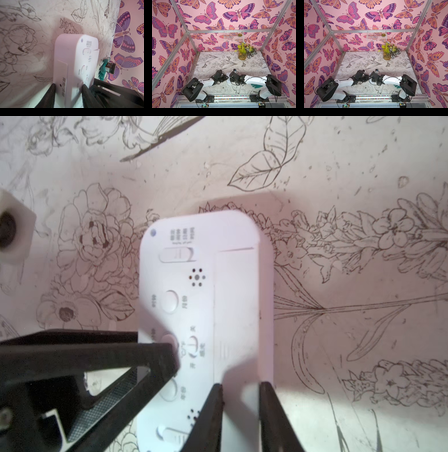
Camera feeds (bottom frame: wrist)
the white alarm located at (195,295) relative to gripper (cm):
2.5 to the left, 3.7 up, 2.8 forward
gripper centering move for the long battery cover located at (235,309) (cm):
0.3 to the left, 3.5 up
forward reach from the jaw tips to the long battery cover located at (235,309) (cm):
1.9
